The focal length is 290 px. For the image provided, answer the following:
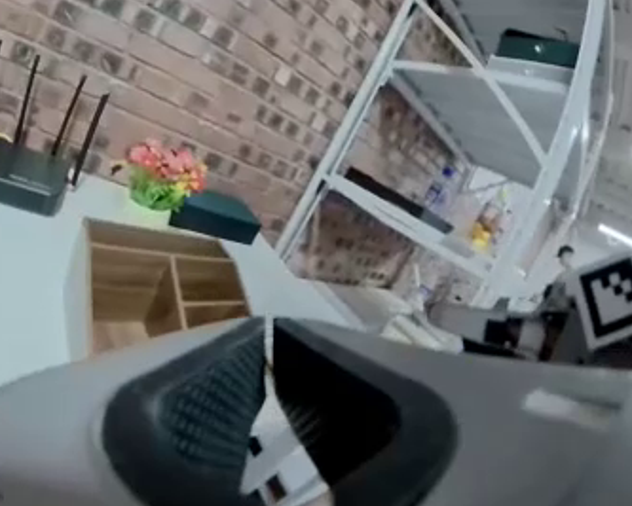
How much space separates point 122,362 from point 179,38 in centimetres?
68.4

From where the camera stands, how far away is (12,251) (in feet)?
0.81

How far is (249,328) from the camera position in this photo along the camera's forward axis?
10.7cm

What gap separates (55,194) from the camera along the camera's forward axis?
330mm

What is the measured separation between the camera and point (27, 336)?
0.20 meters

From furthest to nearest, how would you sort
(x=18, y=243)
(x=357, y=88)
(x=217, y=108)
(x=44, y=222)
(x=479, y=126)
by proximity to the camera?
(x=479, y=126) → (x=357, y=88) → (x=217, y=108) → (x=44, y=222) → (x=18, y=243)

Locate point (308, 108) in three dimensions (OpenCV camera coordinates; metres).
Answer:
(-0.010, -0.417, 0.767)

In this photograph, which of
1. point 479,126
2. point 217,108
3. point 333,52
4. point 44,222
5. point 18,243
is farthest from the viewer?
point 479,126

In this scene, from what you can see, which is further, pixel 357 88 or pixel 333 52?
pixel 357 88

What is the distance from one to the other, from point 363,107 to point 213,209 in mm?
548

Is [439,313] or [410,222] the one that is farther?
[410,222]

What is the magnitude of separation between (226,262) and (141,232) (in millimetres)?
115

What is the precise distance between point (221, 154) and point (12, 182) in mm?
500

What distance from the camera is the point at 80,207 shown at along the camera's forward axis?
41.2cm

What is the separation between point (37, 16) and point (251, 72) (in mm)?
523

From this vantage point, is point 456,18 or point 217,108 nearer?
point 217,108

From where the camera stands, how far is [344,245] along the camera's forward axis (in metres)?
1.21

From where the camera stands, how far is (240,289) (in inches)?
14.11

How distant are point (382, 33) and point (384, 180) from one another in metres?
0.56

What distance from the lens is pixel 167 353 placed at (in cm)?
8.1

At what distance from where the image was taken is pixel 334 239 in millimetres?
1153

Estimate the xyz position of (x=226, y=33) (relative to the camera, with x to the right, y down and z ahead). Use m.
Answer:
(-0.193, -0.513, 0.517)

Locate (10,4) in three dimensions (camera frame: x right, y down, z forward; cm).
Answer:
(-58.3, -45.4, 21.2)
